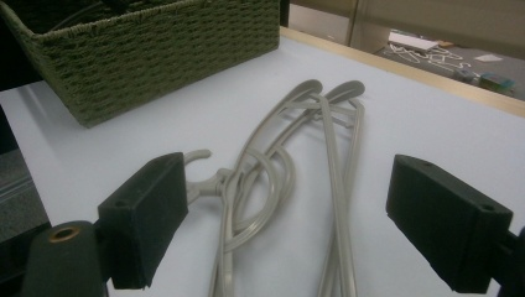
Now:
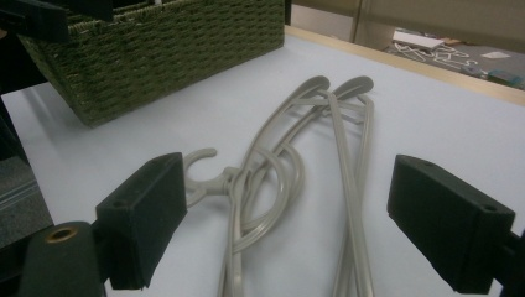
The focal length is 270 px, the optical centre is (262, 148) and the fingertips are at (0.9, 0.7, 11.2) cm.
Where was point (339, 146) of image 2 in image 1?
[329, 149]
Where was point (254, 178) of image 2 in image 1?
[246, 180]
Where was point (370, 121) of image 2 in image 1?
[360, 125]
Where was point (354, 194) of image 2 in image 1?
[342, 195]
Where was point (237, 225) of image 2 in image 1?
[228, 225]
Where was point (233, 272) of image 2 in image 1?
[224, 271]
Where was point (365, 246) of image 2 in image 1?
[351, 246]
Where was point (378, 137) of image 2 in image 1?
[367, 141]
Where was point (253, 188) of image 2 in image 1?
[245, 189]
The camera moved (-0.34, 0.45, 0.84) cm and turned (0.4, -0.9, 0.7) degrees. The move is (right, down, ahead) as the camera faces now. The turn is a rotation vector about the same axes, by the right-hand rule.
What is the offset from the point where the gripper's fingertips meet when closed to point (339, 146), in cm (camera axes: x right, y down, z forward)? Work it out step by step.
Same point in image 1: (329, 149)
Lens distortion: small
Without the rotation = (329, 149) rotated by (-0.4, 0.9, -0.7) degrees = (334, 150)
Disparity in x = 334 - 339 = -5 px, too small to triangulate
Depth ~ 27.7 cm
Right of the camera = (x - centre x) * depth / focal length = (339 - 262) * 27.7 / 270 = 7.9 cm
Down from the camera = (y - centre y) * depth / focal length = (146 - 148) * 27.7 / 270 = -0.2 cm
Offset = (right, down, depth) - fingertips = (7.9, -0.2, 27.7) - (0.9, 0.7, 11.2) = (7.0, -0.9, 16.5) cm
If I closed now, would that point be between the fingertips? no
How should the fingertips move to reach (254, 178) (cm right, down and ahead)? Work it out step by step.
Same point in image 1: (246, 180)
Lens distortion: small
Without the rotation = (246, 180) rotated by (-0.4, 0.9, -0.7) degrees = (251, 182)
Disparity in y = 182 - 178 = 4 px, too small to triangulate
Depth ~ 26.7 cm
Right of the camera = (x - centre x) * depth / focal length = (254 - 262) * 26.7 / 270 = -0.8 cm
Down from the camera = (y - centre y) * depth / focal length = (178 - 148) * 26.7 / 270 = 3.0 cm
Offset = (right, down, depth) - fingertips = (-0.8, 3.0, 26.7) - (0.9, 0.7, 11.2) = (-1.7, 2.3, 15.5) cm
If I closed now, would that point be between the fingertips? no
